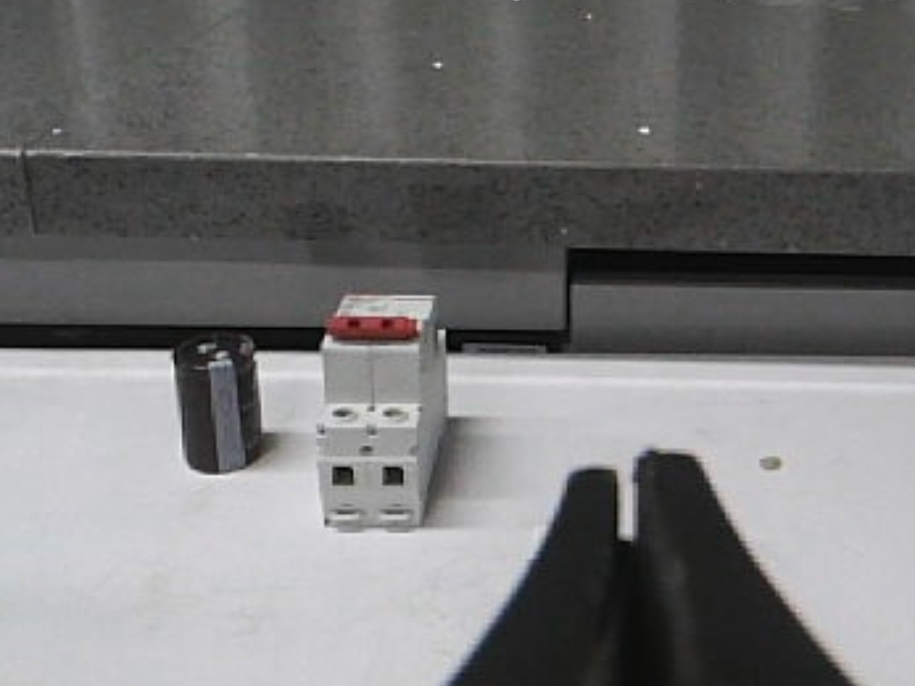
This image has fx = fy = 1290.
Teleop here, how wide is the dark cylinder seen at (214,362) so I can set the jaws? 2.7 centimetres.
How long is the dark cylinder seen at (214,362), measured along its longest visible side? 5.1 centimetres.
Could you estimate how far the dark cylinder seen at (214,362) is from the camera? 47.5 centimetres.
